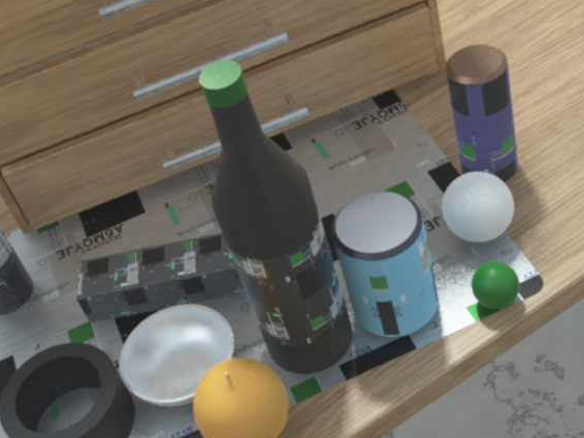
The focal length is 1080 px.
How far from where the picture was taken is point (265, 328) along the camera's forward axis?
0.893 m

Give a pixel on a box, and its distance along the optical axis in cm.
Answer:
(157, 278), 98.2 cm

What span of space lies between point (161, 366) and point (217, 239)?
0.128 m

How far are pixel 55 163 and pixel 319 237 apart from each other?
344 mm

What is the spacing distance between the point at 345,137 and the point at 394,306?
0.884 feet

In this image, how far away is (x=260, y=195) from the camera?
0.779 m

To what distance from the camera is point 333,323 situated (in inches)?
35.12

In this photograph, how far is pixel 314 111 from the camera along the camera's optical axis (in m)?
1.118

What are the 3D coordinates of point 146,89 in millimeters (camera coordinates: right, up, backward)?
(-135, 119, -992)

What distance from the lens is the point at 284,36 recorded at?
100.1cm

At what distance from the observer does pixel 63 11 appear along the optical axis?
95.0 cm

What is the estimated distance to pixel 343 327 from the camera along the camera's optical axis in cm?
91.1

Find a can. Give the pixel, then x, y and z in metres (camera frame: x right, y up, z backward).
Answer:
(482, 110), at (0.167, 0.095, -0.949)

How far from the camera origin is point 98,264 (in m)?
1.010

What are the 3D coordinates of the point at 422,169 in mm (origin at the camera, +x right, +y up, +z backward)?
(127, 49, -1057)
